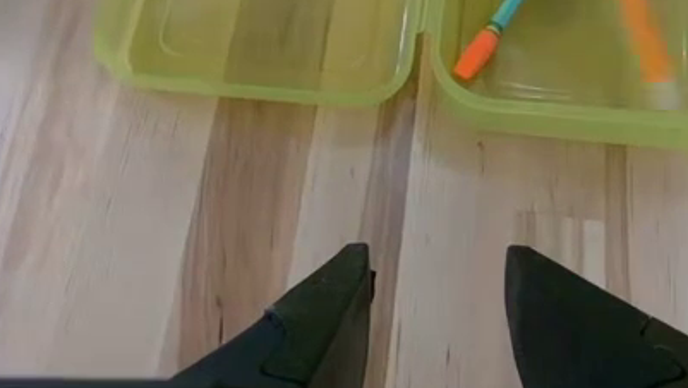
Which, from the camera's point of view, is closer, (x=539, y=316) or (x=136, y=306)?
(x=539, y=316)

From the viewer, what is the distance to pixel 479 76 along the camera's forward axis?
0.251 metres

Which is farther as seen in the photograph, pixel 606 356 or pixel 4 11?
pixel 4 11

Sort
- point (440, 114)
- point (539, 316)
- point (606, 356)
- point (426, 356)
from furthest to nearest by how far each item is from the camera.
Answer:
point (440, 114), point (426, 356), point (539, 316), point (606, 356)

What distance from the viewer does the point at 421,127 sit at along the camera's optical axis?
0.246 metres

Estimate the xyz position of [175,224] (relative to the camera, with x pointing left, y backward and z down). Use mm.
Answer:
(68, -237, 12)

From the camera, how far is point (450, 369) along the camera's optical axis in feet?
0.716

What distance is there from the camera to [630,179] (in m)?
0.237

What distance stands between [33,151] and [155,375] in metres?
0.107

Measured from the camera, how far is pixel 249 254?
0.232 m

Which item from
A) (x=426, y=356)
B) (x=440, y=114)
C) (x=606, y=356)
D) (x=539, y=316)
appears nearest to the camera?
(x=606, y=356)

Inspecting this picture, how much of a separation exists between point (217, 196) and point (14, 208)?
81 mm

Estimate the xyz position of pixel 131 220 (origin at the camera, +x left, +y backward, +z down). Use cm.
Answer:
(8.6, -23.7, 1.1)

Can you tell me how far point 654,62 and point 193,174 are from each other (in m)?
0.218

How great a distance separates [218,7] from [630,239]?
0.702 ft

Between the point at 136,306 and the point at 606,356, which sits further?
the point at 136,306

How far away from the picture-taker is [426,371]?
0.219m

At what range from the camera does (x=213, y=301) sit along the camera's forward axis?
22.8cm

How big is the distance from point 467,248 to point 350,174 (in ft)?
0.193

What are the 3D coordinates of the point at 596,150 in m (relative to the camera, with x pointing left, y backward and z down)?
(-0.114, -0.241, -0.020)

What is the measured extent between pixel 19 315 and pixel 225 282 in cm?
7.9

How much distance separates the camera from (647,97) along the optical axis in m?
0.245

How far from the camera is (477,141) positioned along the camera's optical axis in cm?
24.3
